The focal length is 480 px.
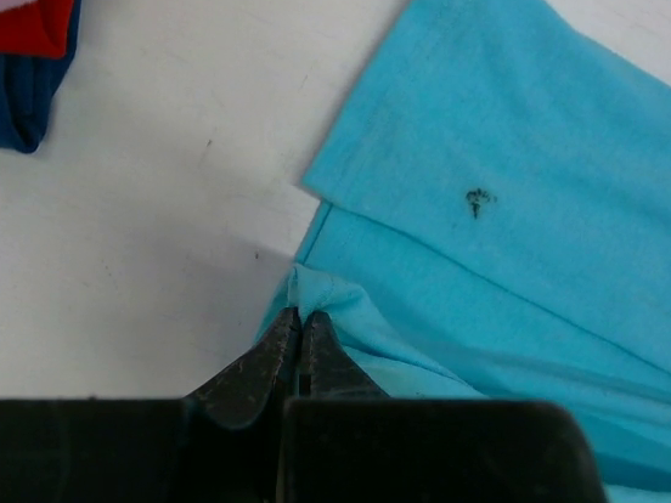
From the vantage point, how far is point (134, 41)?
0.617ft

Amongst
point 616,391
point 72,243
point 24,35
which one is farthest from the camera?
point 616,391

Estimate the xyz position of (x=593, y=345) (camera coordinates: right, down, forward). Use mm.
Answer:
(114, 42, 211)

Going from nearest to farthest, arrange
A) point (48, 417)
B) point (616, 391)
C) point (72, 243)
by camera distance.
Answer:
point (48, 417) → point (72, 243) → point (616, 391)

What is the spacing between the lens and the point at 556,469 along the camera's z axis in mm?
31

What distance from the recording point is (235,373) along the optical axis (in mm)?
93

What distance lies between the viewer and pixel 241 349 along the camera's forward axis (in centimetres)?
19.6

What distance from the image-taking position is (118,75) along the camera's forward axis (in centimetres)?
18.8

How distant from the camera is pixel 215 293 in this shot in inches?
7.66

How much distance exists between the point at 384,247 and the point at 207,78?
0.326 ft

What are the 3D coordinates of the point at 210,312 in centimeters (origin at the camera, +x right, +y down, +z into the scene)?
(-5.1, 2.5, 19.5)

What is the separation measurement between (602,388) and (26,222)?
0.25 m

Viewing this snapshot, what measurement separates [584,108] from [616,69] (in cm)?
2.3

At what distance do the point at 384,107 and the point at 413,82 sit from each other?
1.6 centimetres

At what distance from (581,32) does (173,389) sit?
229mm

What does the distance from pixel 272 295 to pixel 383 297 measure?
0.05 meters

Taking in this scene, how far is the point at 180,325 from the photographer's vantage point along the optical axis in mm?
193

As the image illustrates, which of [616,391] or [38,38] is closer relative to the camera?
[38,38]

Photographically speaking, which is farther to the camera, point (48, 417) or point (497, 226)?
point (497, 226)

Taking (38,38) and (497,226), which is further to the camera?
(497,226)

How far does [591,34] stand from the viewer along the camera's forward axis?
0.681 ft

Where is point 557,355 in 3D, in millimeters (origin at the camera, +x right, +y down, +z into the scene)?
(97, 46, 209)

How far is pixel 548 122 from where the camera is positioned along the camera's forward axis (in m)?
0.20
